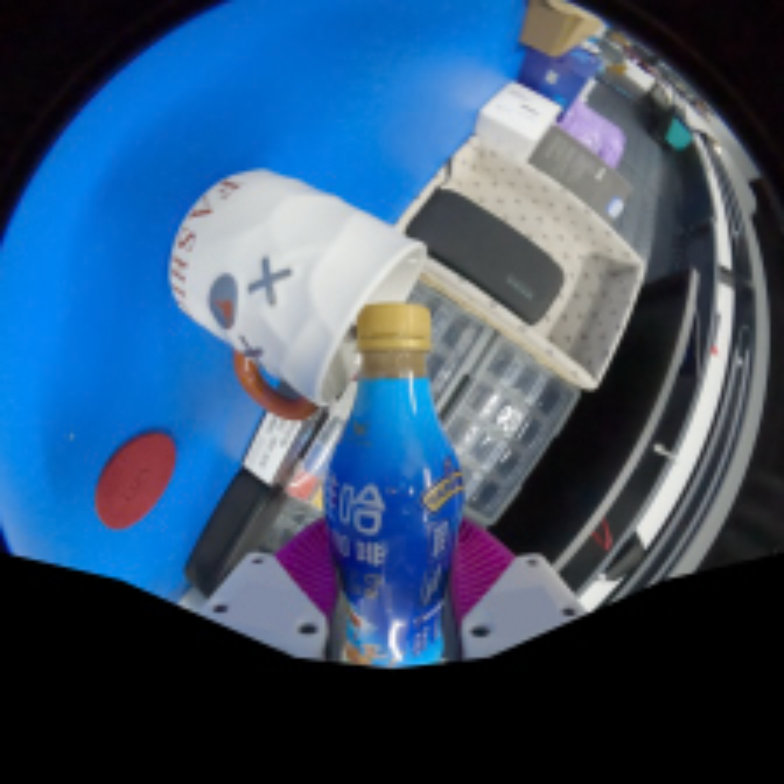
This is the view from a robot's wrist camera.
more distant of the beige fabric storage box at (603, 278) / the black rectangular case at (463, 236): the beige fabric storage box
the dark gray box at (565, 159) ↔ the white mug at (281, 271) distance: 56.1 centimetres
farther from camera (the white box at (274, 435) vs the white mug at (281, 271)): the white box
